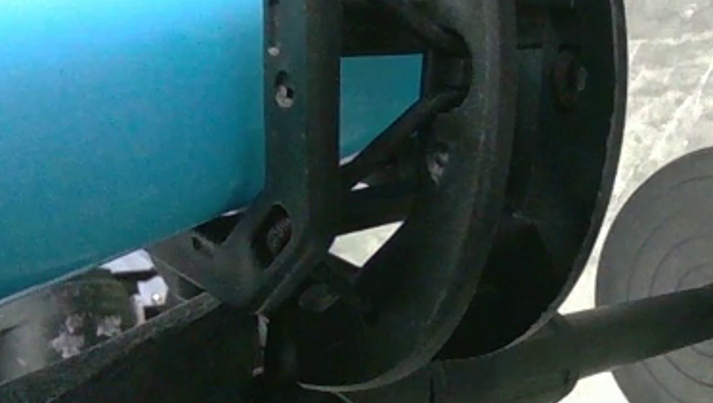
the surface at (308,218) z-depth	10.4 cm
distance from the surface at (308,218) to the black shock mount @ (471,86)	2.6 cm
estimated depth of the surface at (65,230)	10.3 cm
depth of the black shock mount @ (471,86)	10.5 cm
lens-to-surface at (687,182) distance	27.0 cm
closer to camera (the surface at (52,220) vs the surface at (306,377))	The surface at (52,220)
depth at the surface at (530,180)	11.8 cm
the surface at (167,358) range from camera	12.1 cm
